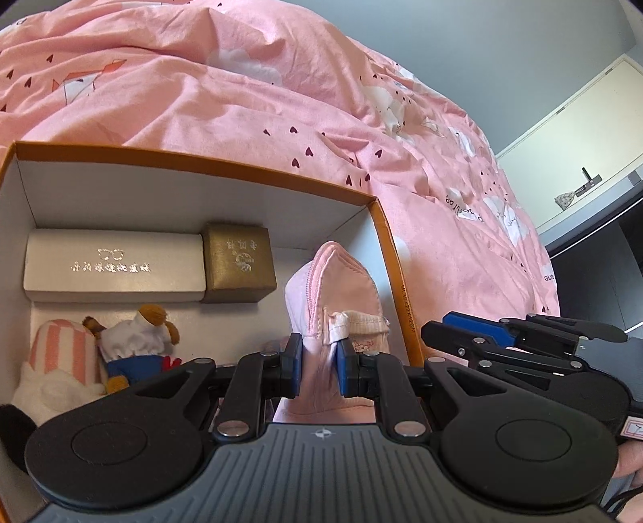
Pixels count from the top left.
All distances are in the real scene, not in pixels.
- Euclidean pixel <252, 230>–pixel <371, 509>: 0.241 m
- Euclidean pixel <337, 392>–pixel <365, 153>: 0.398 m
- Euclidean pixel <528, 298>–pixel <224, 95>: 0.585 m
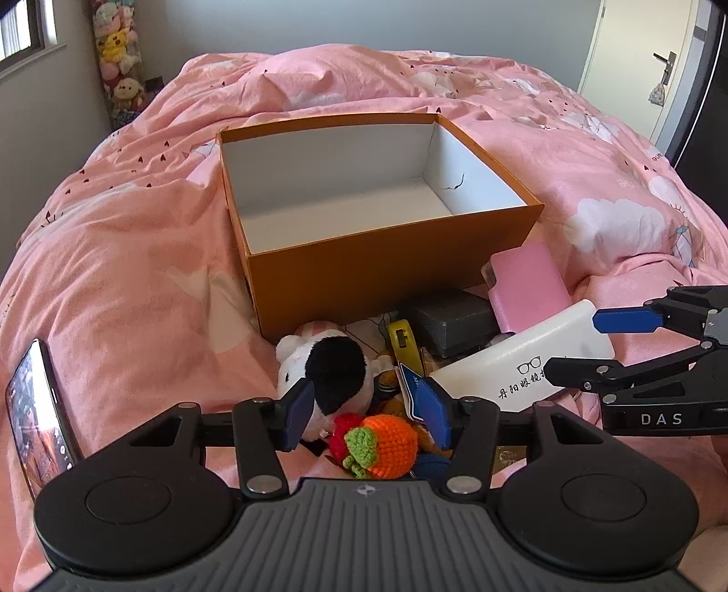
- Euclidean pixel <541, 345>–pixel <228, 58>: 1.283 m
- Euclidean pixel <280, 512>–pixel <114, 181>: 0.570 m
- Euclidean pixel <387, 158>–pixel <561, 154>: 0.281 m
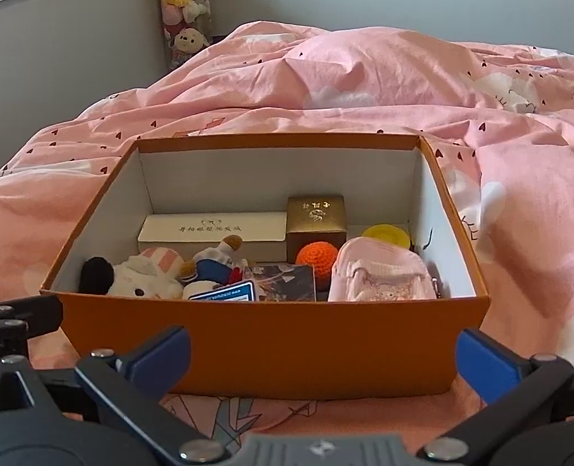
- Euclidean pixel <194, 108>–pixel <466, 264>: 0.583 m
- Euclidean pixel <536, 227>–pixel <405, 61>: 0.453 m
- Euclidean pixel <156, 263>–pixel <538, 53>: 1.210 m
